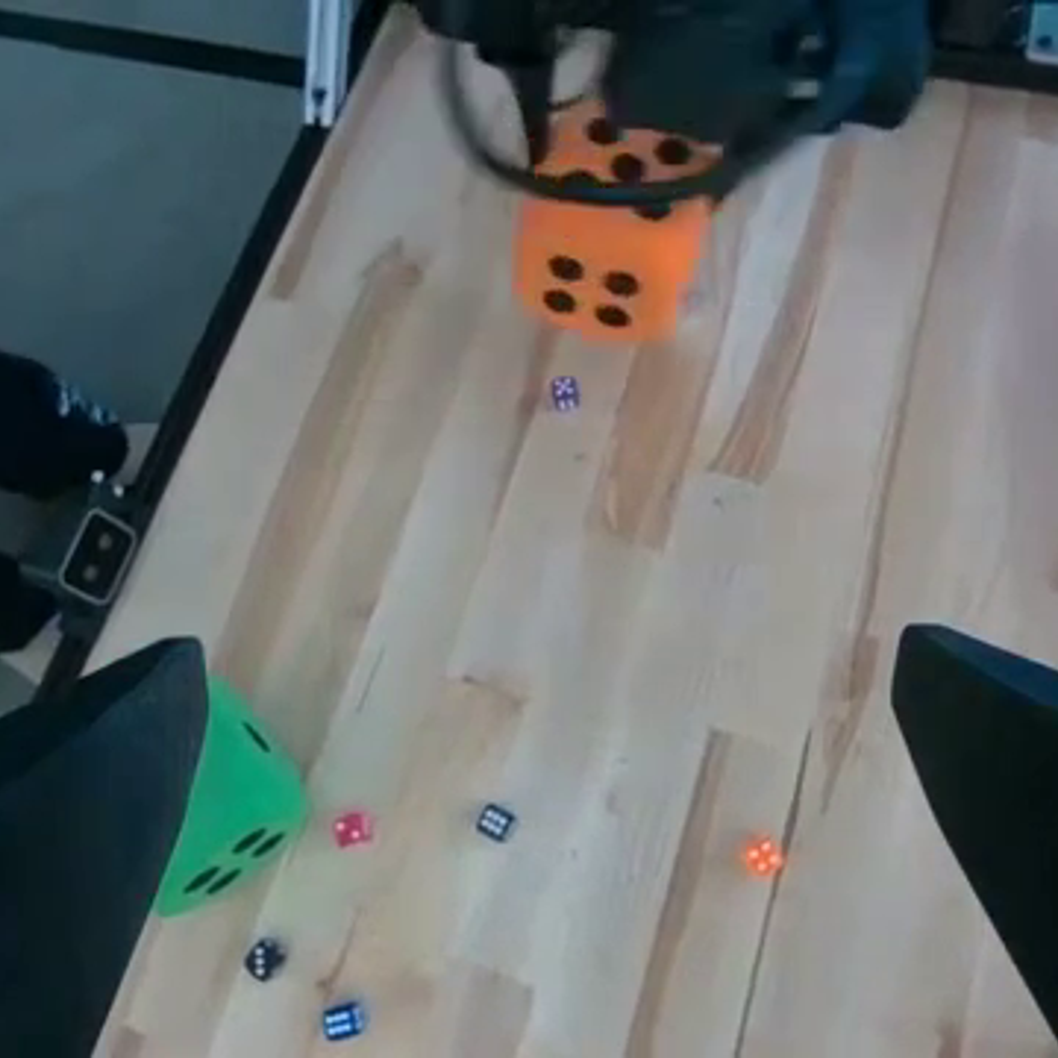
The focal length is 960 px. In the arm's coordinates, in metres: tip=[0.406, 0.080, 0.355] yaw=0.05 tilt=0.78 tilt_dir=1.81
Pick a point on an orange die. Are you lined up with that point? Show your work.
Orange die: at (601, 260)
Spot straight below the gripper: (647, 869)
Offset right in the image ≈ -0.002 m
Offset up in the image ≈ 0.244 m
Image right, in the arm's axes = (cos(yaw), sin(yaw)) = (cos(0.05), sin(0.05)) = (0.999, 0.050)
Image up, in the arm's axes = (-sin(yaw), cos(yaw)) = (-0.050, 0.999)
Move = offset right · image right + offset up · image up = -0.002 · (0.999, 0.050) + 0.244 · (-0.050, 0.999) = (-0.014, 0.244) m
New position = tip + move = (0.406, 0.080) + (-0.014, 0.244) = (0.392, 0.324) m
Length of the move = √((-0.014)² + 0.244²) = 0.244 m
Lined up (within 0.02 m)? 0.244 ≥ 0.02, so no
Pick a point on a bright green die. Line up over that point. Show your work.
Bright green die: at (248, 806)
Spot straight below the gripper: (647, 869)
Offset right in the image ≈ -0.170 m
Offset up in the image ≈ 0.024 m
Image right, in the arm's axes = (cos(yaw), sin(yaw)) = (cos(0.05), sin(0.05)) = (0.999, 0.050)
Image up, in the arm's axes = (-sin(yaw), cos(yaw)) = (-0.050, 0.999)
Move = offset right · image right + offset up · image up = -0.170 · (0.999, 0.050) + 0.024 · (-0.050, 0.999) = (-0.171, 0.015) m
New position = tip + move = (0.406, 0.080) + (-0.171, 0.015) = (0.235, 0.095) m
Length of the move = √((-0.171)² + 0.015²) = 0.172 m
Already lined up (within 0.02 m)? 0.172 ≥ 0.02, so no
